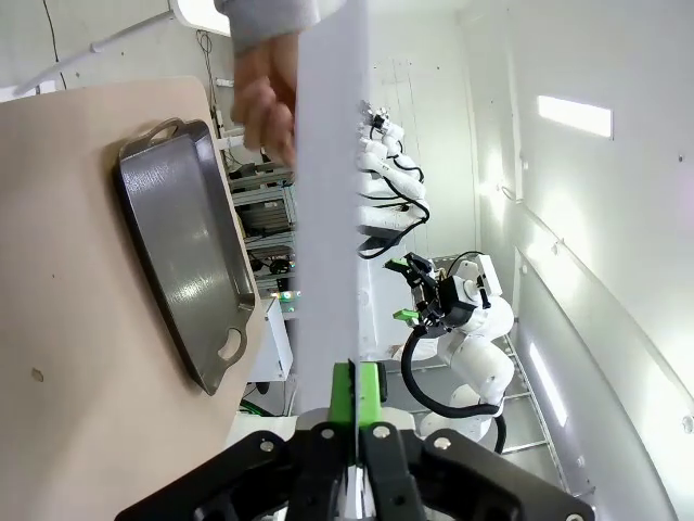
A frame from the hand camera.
> How far away does the surface at (390, 225) sit from the point where this was shot?
2.23 meters
> Which of the surface at (521, 175) and the surface at (448, 149) is at the greater distance from the camera?
the surface at (448, 149)
> Find the distance between the surface at (193, 281) and the camera.
0.60 meters
> What distance is there between the surface at (267, 305) and the surface at (538, 358)?
2.98 meters
> Where along the depth axis is the surface at (538, 358), counting from the camera?
3.67 meters
